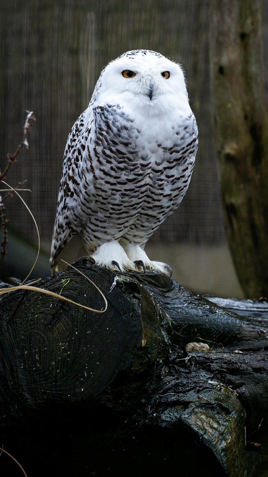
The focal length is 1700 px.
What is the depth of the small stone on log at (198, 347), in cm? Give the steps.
Edge pixels: (185, 346), (209, 347)
Actual span ≈ 4.4 cm
Span in pixels = √((209 − 185)² + (347 − 346)²) = 24 px
Depth = focal length × actual span ÷ span in pixels = 1700 × 4.4 ÷ 24 = 311.7 cm
